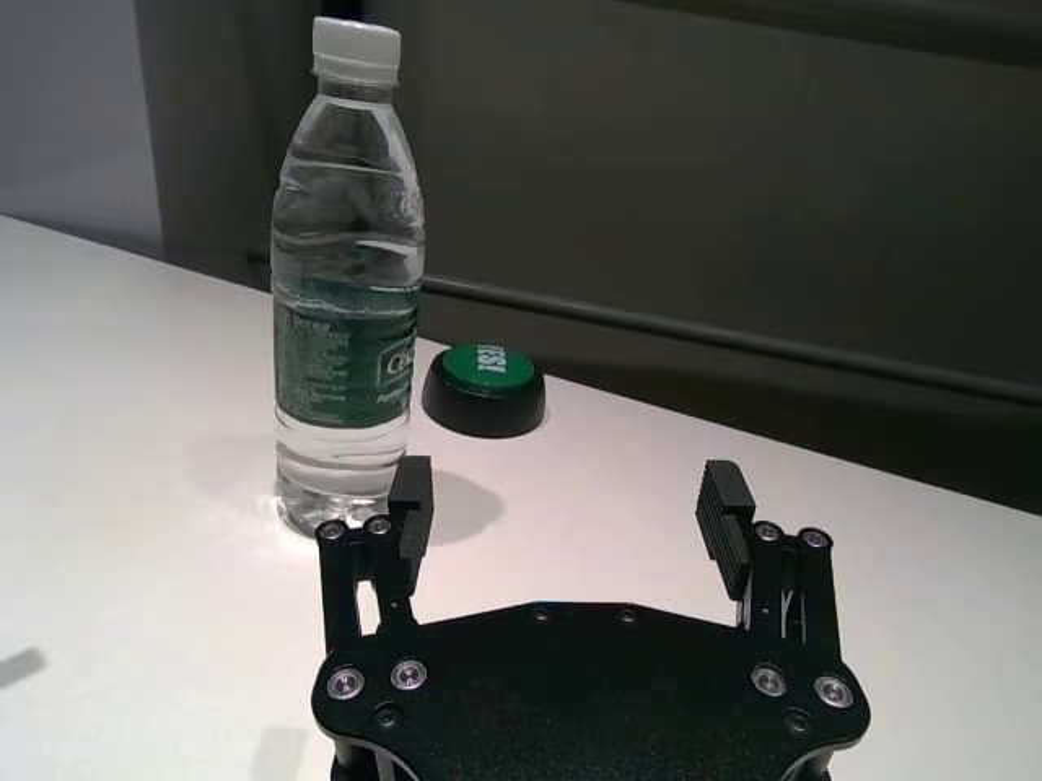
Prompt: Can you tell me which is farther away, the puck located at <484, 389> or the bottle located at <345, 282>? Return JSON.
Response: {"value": "puck"}

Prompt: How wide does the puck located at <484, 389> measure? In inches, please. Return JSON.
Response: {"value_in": 3.1}

